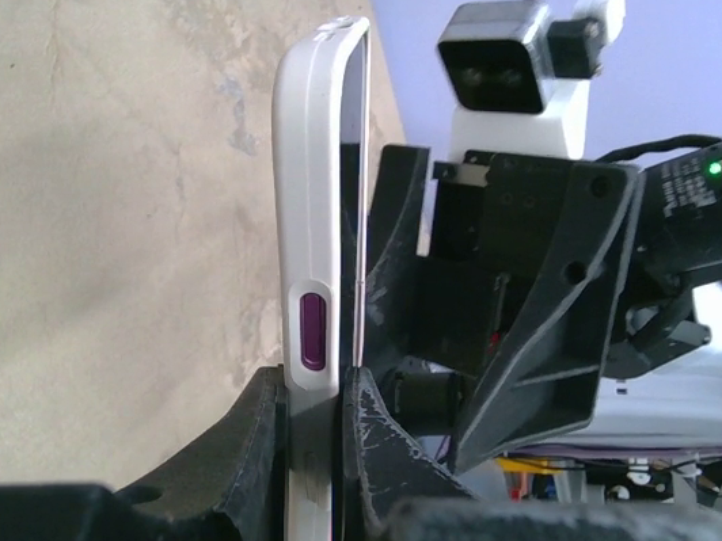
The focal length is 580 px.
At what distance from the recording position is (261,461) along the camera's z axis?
0.089m

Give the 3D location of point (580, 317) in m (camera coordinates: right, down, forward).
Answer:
(0.083, 0.018, 0.223)

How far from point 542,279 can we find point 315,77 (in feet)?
0.439

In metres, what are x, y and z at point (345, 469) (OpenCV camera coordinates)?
(-0.002, 0.029, 0.085)

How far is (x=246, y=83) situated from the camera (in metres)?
0.436

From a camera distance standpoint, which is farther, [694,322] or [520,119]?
[694,322]

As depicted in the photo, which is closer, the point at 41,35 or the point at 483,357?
the point at 483,357

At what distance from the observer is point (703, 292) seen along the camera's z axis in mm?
370

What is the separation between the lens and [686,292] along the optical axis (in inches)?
12.55

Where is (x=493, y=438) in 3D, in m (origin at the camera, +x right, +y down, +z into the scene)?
(0.045, 0.057, 0.197)

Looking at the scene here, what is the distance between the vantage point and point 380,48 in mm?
715

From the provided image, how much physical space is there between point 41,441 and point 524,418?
0.682 ft

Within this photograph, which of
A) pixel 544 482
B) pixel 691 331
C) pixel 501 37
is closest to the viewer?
pixel 501 37

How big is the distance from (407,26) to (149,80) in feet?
1.497

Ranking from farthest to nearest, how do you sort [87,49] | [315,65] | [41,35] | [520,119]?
1. [87,49]
2. [41,35]
3. [520,119]
4. [315,65]

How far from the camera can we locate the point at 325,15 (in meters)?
0.579

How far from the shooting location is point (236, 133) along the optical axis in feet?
1.373

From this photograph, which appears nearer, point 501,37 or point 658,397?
point 501,37

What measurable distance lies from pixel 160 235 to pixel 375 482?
0.290 metres

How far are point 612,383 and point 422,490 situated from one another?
0.462m

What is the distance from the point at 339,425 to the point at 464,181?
16.8cm

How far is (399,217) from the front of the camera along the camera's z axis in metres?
0.247

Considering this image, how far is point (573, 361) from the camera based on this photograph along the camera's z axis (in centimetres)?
22.3
